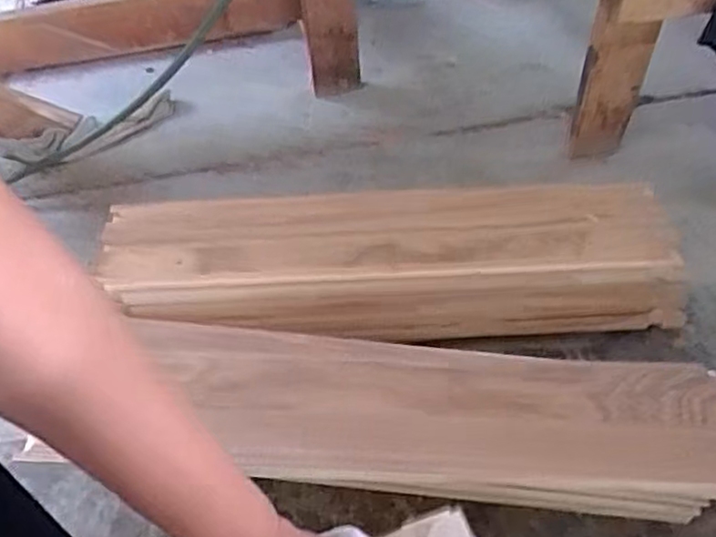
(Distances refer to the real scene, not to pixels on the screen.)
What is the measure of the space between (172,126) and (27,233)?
2.320ft

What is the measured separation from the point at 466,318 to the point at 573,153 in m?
0.339

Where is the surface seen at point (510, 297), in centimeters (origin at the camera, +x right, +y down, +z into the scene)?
(14.1, 2.6, 63.6)

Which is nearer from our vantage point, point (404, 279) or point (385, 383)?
point (385, 383)

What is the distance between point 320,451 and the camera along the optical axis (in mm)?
521

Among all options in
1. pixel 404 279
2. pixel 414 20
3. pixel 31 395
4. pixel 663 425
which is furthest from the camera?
pixel 414 20

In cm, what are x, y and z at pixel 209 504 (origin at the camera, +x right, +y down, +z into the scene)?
(-6.6, 10.5, 30.7)

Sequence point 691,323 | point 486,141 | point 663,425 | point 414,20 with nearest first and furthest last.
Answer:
1. point 663,425
2. point 691,323
3. point 486,141
4. point 414,20

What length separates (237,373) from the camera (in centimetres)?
56.1

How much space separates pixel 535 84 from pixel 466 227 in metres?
0.412

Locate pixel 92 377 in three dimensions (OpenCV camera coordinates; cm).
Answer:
(-10.9, 4.5, 28.4)

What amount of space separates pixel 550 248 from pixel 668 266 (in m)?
0.103

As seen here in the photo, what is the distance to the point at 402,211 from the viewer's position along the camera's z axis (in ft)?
2.183

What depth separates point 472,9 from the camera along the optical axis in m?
1.087

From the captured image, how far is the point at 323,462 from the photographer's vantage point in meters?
0.516

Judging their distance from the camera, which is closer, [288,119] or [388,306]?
[388,306]

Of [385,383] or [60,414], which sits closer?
[60,414]

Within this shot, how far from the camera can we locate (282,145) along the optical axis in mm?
907

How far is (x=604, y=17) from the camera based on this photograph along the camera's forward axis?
73.5 cm

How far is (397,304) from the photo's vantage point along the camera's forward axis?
63.9 centimetres

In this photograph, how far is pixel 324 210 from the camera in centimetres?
67.7

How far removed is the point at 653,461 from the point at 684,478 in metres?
0.023

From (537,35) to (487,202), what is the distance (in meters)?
0.489
